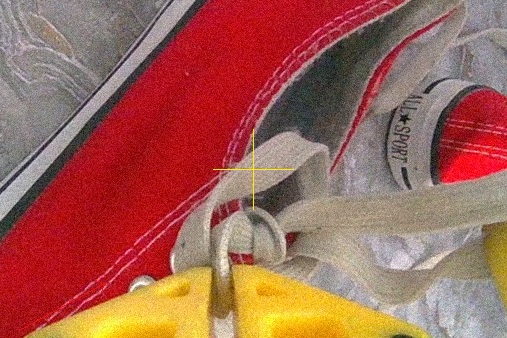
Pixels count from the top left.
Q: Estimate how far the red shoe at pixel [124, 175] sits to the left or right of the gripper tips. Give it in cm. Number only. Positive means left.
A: 2.3
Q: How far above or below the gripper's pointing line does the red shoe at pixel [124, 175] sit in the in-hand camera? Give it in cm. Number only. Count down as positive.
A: -0.9
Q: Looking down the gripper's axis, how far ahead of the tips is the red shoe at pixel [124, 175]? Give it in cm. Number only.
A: 2.9
